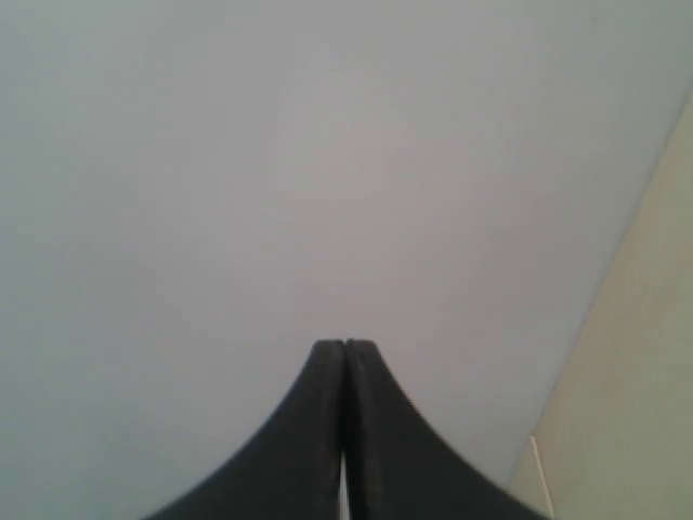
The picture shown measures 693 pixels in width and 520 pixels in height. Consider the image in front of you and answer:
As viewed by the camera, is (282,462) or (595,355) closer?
(282,462)

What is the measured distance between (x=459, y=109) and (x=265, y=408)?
0.459 m

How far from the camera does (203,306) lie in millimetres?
682

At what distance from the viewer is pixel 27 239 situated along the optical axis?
0.681m

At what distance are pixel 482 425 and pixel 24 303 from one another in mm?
625

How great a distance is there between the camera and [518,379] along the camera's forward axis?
2.288 ft

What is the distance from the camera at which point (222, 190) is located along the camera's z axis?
2.097 ft

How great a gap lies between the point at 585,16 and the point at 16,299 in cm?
76.0

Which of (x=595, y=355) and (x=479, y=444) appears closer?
(x=595, y=355)

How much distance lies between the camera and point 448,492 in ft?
0.211

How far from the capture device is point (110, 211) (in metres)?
0.659

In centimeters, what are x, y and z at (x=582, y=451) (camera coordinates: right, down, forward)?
(25.5, 23.1, 57.8)

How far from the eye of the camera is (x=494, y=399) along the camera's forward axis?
0.708 m

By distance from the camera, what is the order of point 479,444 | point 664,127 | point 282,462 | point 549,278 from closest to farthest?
point 282,462 < point 664,127 < point 549,278 < point 479,444

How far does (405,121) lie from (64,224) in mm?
438

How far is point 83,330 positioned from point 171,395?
143mm

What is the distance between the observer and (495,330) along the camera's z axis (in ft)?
2.225

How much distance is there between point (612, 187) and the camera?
617mm

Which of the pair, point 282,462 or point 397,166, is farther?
point 397,166

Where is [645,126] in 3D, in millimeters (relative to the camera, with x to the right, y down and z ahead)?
(332, -121, 594)

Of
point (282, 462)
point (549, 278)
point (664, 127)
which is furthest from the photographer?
point (549, 278)

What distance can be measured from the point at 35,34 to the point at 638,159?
692 millimetres

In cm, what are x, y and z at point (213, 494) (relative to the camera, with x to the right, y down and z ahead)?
(-1.5, 3.0, 6.3)
